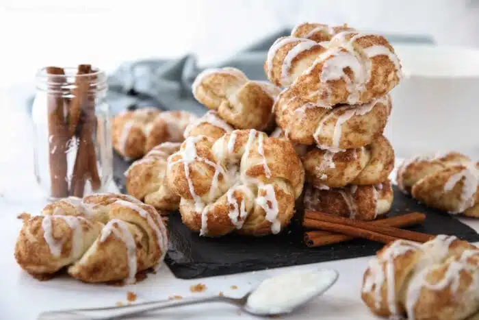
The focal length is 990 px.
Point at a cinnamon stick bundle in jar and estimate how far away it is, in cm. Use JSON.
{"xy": [72, 131], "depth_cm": 73.4}
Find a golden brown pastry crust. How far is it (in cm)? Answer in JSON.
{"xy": [93, 238], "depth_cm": 61.1}
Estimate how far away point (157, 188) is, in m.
0.724
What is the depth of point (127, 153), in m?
0.851
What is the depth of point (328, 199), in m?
0.697
